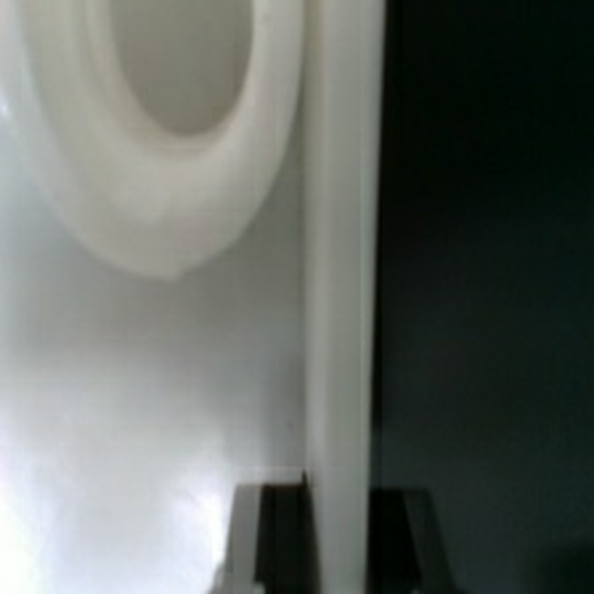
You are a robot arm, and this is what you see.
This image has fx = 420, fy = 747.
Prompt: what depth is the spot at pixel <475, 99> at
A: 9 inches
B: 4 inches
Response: B

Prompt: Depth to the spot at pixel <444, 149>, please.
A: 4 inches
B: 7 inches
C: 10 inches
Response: A

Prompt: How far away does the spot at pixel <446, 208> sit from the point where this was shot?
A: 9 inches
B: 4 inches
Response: B

